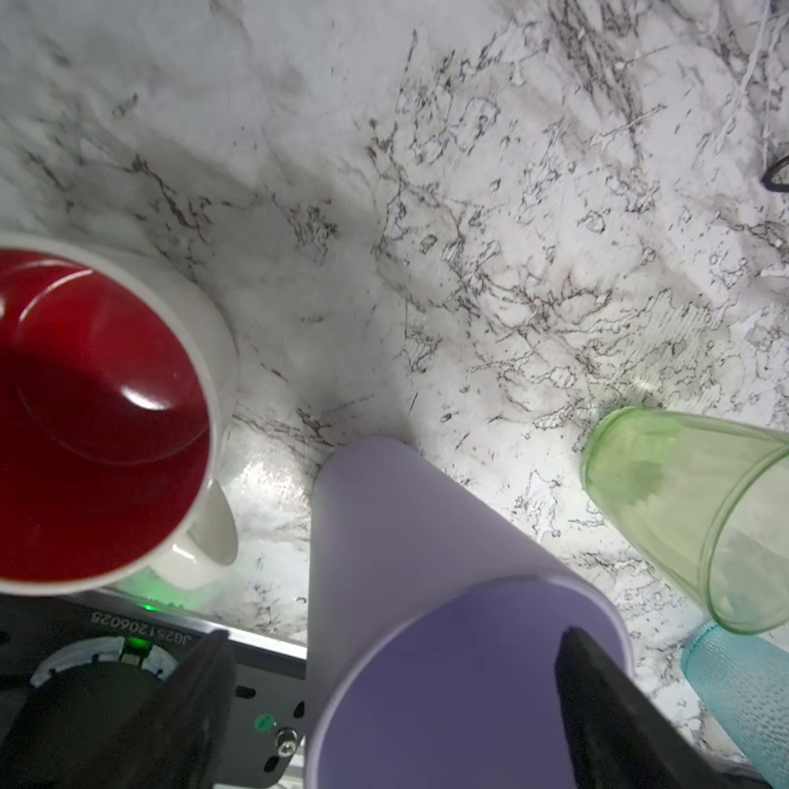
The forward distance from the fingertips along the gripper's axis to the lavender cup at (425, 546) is 27 millimeters.
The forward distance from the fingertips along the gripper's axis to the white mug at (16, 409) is 85 millimeters.
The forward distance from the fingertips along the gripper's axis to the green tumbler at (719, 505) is 76 millimeters.
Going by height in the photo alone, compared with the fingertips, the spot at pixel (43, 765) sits lower.
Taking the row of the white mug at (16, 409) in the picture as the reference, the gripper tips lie below it.
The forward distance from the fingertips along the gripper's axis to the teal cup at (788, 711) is 97 millimeters.
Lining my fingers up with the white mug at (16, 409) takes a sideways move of 137 millimeters to the left.
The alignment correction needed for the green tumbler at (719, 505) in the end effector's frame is 131 millimeters to the right and 23 millimeters down.
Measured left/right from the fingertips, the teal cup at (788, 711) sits 243 millimeters to the right.
